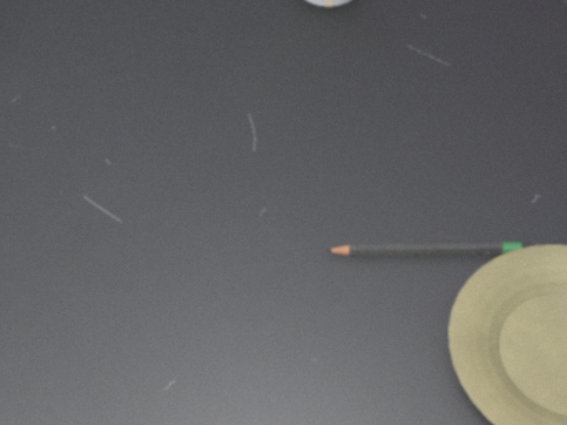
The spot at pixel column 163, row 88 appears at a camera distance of 759mm.
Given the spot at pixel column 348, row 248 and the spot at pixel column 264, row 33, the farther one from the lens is the spot at pixel column 264, row 33.
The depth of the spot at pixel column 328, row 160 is 714mm.
